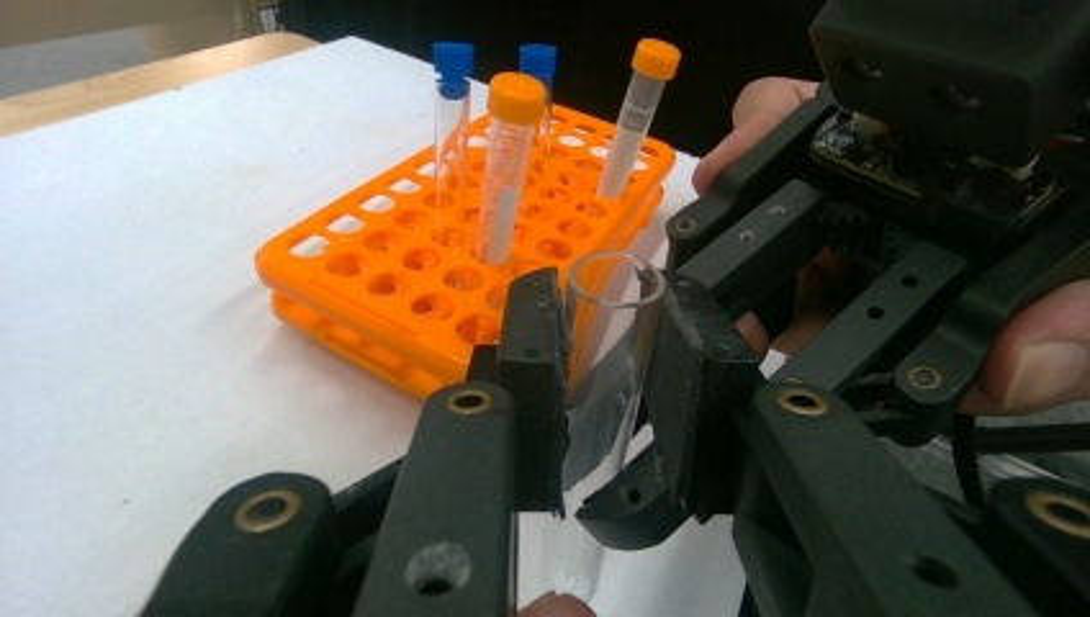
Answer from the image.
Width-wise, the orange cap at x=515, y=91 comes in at 20 mm.
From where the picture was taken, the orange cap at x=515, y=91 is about 199 mm away.
